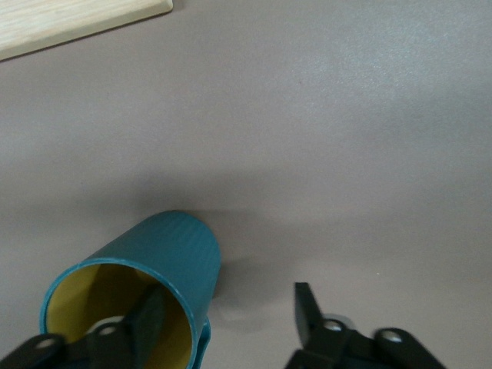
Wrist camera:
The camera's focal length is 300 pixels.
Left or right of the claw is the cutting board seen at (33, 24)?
left
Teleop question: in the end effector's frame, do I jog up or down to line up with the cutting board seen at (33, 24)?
up
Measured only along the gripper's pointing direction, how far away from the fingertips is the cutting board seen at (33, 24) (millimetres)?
64 mm
